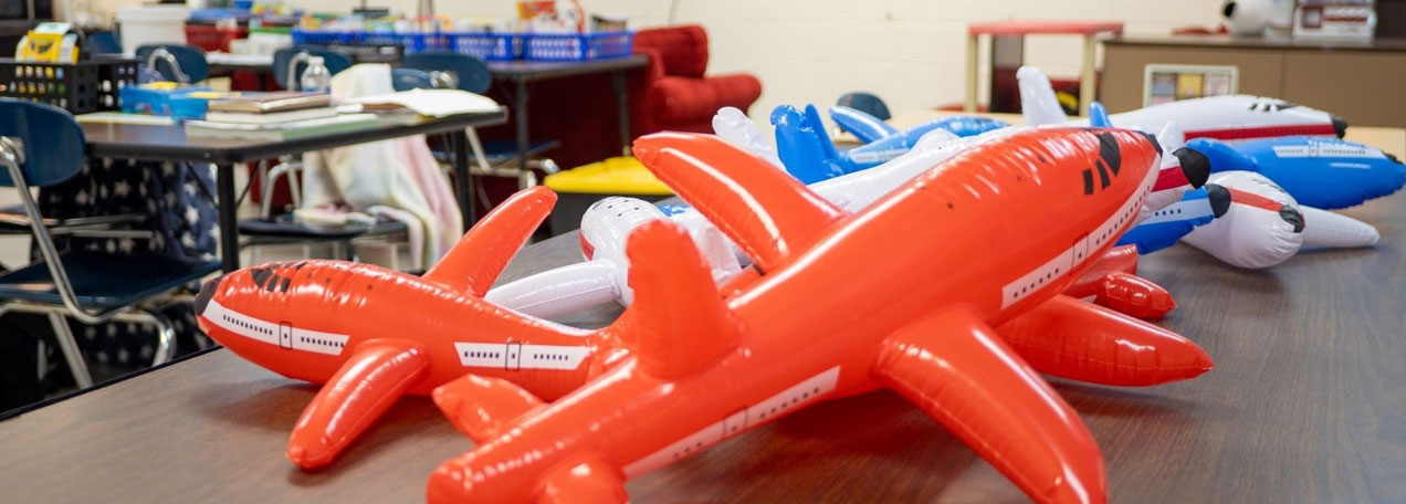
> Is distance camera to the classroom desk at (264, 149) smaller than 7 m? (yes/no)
Yes.
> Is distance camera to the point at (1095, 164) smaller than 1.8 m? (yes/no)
No.
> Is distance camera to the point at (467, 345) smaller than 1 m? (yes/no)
No.
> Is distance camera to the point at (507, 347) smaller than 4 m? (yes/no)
Yes.
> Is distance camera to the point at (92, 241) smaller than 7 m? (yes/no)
Yes.
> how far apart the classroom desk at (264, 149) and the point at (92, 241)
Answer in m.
0.56 m.
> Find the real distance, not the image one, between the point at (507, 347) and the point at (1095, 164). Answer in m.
0.81 m.
